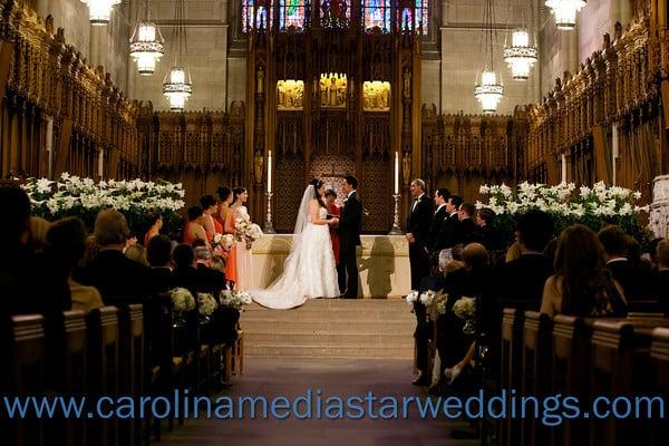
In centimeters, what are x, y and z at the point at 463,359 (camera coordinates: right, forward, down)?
(99, 782, 105)

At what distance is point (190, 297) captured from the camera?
25.1 ft

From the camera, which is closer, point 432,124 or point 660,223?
point 660,223

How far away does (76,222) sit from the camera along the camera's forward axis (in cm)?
483

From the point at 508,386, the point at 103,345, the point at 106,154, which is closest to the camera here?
the point at 103,345

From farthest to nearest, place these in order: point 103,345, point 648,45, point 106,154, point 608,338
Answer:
point 106,154 → point 648,45 → point 103,345 → point 608,338

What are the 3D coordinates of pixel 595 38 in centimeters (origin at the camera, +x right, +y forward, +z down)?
(553, 2158, -390)

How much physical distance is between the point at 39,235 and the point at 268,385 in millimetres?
4630

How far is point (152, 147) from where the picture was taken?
24047mm

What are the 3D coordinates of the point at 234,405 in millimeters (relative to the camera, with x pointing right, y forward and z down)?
(-816, 8344, 1490)

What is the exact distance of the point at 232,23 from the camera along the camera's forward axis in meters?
26.6

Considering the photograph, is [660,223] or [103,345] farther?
[660,223]

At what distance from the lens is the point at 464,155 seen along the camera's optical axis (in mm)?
23969

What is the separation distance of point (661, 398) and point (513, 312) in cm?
237

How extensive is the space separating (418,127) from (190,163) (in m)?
5.38

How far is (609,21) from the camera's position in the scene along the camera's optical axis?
20328 mm

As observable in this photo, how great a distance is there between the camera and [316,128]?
77.9ft

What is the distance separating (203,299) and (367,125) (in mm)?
15745

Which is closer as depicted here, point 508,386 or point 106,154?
point 508,386

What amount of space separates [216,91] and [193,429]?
19565mm

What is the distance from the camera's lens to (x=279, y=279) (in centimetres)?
1605

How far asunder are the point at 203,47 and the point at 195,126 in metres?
3.11

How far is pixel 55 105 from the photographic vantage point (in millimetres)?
17266
